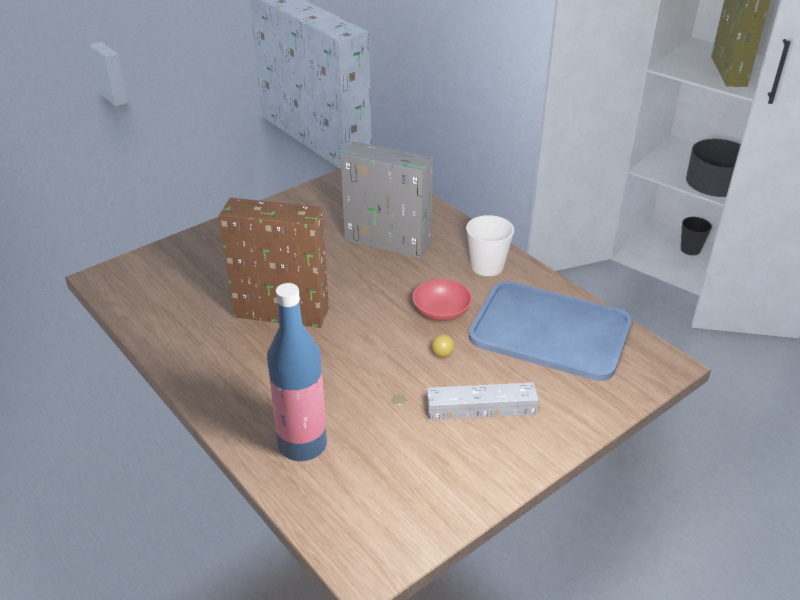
The real-world distance between the box at column 482, row 401 and the cup at column 489, row 252 is approximately 0.37 m.
The distance from the camera to the bottle at column 296, row 382 is 1.23 m.
The distance between the lens and the ball at column 443, row 345 is 1.49 m.
The distance of the spot at column 290, row 466 from the ball at column 443, row 345 is about 0.34 m.
The camera is separated from the cup at column 489, row 252 by 1.65 m.
Measured from the camera, the closer of the spot at column 107, row 434 and the spot at column 205, row 82 is the spot at column 107, row 434.
In this image, the depth of the box at column 482, row 401 is roughly 1.39 m.
